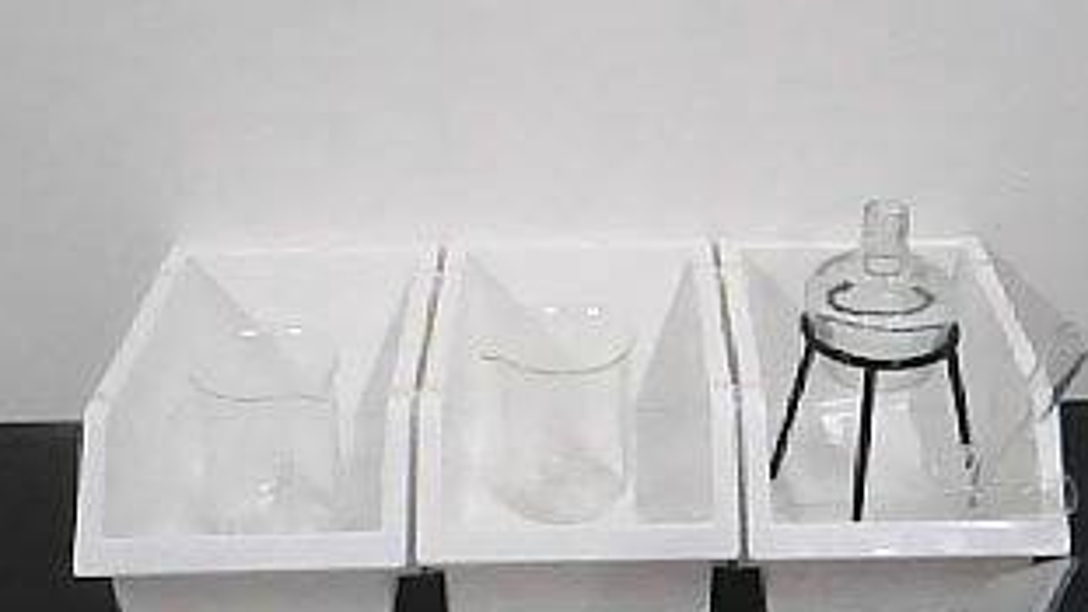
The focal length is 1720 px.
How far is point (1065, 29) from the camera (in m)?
0.954
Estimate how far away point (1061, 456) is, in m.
0.828
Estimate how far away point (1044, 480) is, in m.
0.834
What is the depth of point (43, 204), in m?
0.982
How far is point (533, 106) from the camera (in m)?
0.969
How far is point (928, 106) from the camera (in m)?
0.976
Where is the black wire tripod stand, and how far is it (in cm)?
(865, 400), 101.8 cm
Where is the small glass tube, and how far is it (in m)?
(1044, 403), 0.837 m
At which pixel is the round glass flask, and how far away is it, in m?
(886, 299), 0.894 m
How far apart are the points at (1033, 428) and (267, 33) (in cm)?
45.8
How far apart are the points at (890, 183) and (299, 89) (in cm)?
33.8
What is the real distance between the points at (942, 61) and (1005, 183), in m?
0.084
